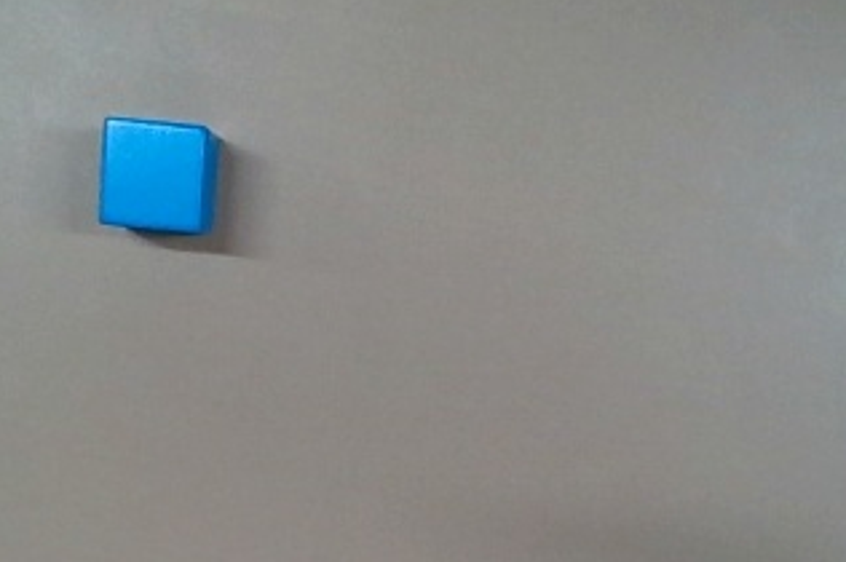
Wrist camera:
[INFO] grip width for the blue block: 0.055 m
[INFO] the blue block distance to camera: 0.486 m
